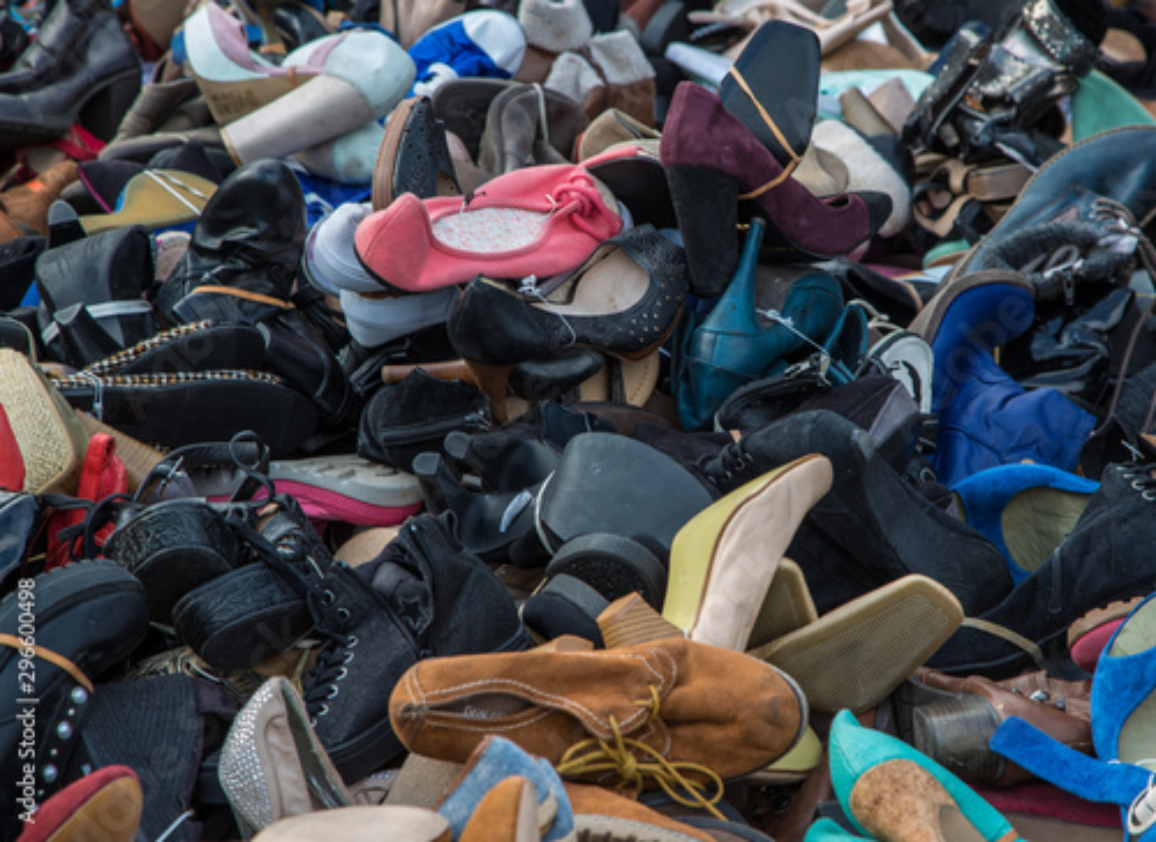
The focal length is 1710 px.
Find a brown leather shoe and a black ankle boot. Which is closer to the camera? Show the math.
Brown leather shoe: pixel (606, 708), depth ≈ 101.0 cm
Black ankle boot: pixel (865, 516), depth ≈ 116.4 cm
Depths: 101.0 < 116.4
Closer to the camera: brown leather shoe
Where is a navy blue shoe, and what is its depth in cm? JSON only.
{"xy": [988, 387], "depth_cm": 141.5}
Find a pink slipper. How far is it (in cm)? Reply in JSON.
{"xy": [488, 230], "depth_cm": 141.3}
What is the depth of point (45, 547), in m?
1.186
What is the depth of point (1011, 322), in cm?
146.0
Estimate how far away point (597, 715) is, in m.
1.008
